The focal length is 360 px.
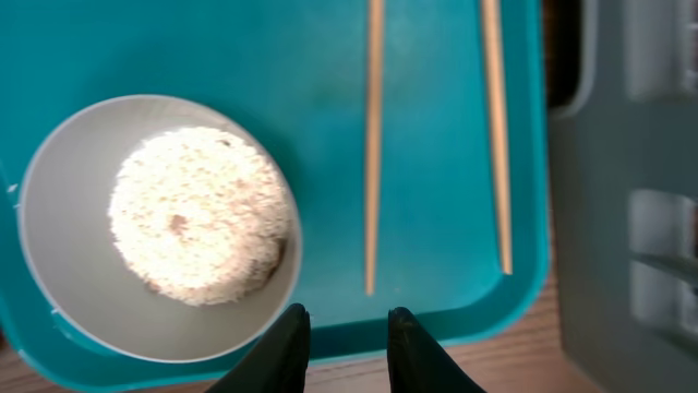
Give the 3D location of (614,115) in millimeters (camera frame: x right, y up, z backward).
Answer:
(110, 34, -147)

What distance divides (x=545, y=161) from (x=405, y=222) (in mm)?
78

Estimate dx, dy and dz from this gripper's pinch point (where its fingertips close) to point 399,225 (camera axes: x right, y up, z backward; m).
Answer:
(0.028, 0.018, -0.102)

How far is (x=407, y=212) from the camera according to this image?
0.643 ft

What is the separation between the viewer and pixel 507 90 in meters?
0.182

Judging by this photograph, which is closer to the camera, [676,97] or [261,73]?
[676,97]

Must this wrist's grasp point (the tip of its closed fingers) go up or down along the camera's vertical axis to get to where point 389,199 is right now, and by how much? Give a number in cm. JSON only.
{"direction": "up", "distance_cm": 3.3}

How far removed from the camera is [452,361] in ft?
0.214

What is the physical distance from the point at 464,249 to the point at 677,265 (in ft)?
0.294

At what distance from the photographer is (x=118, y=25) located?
7.01 inches

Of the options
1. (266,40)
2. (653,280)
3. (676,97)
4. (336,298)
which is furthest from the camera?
(336,298)

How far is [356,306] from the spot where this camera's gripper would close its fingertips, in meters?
0.115

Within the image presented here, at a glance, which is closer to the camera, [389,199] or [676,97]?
[676,97]

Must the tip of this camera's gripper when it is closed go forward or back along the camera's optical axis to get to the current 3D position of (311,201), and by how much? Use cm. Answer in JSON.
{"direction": "forward", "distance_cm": 10.0}

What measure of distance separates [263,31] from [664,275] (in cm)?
20.8

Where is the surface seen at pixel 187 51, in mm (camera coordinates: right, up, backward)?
(-84, 75, -181)

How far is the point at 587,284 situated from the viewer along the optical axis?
0.592ft

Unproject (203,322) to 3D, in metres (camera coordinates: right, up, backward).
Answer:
(-0.076, -0.065, -0.183)

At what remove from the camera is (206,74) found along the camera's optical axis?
0.600 feet

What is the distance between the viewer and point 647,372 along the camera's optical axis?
0.155 meters

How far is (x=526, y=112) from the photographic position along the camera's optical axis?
0.590 ft

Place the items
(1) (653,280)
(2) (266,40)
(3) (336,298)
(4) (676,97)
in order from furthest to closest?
(3) (336,298), (2) (266,40), (1) (653,280), (4) (676,97)

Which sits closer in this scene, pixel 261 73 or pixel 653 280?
pixel 653 280

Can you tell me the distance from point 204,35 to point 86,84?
6.8 cm

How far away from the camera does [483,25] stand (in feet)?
0.583

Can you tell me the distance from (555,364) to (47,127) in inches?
12.64

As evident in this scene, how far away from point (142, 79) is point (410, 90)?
14.0 centimetres
